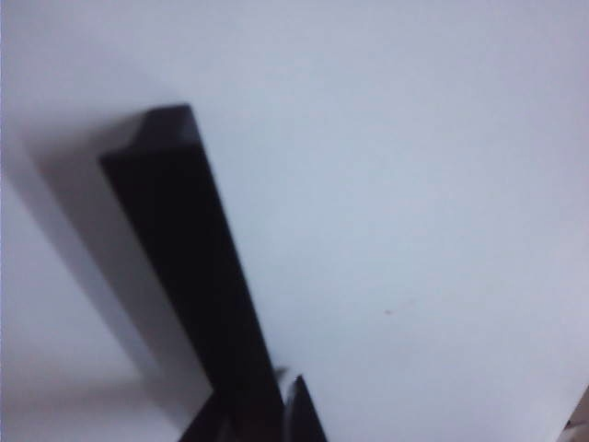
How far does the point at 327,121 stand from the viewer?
0.07 m

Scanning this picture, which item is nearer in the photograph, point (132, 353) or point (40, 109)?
point (40, 109)

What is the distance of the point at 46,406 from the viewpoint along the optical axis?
94 millimetres

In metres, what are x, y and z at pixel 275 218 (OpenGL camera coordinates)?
(-0.005, 0.001, -0.078)

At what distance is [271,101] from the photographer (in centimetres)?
6.8

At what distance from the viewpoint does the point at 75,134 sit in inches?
2.52

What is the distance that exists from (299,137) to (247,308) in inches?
1.19

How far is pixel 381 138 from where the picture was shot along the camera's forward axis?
76mm

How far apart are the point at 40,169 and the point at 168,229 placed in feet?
0.09

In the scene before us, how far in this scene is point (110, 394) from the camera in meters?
0.10

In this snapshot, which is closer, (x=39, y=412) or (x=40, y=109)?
(x=40, y=109)

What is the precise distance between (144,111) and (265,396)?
0.181 ft

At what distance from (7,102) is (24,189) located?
0.047 feet

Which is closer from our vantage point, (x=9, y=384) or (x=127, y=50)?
(x=127, y=50)

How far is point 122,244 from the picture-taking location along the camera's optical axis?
0.08 m

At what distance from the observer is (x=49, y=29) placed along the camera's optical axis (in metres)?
0.06

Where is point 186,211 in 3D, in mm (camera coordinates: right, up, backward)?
(-16, 1, -57)

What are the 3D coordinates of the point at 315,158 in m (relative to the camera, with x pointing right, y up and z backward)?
(0.002, 0.011, -0.074)

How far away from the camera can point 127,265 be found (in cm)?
7.9
